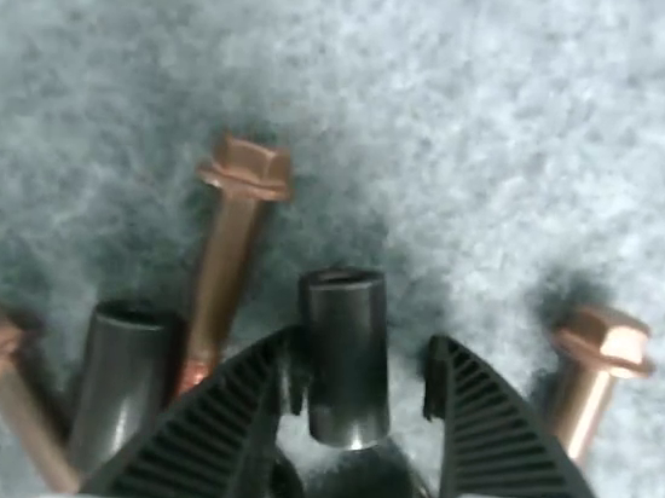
the spot at column 416, row 418 distance from lens (cm)	11.8
the spot at column 602, row 57 to the sleeve located at column 342, row 313 straight line (cm)	7.1
the spot at column 42, row 192 camera range (cm)	11.7
depth at the sleeve located at column 342, row 313 (cm)	9.9
the spot at column 454, row 203 depth (from camera) (cm)	11.1
the spot at column 469, row 13 depth from viewpoint (cm)	10.6
